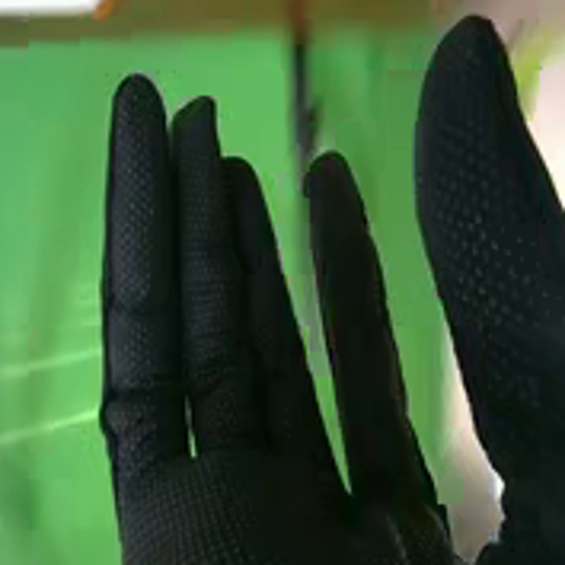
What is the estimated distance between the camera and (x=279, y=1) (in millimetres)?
307

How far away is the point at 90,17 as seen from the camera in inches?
11.39

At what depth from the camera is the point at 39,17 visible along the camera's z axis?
0.277 meters

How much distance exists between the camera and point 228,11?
0.314 m

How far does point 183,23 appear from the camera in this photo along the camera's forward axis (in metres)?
0.320
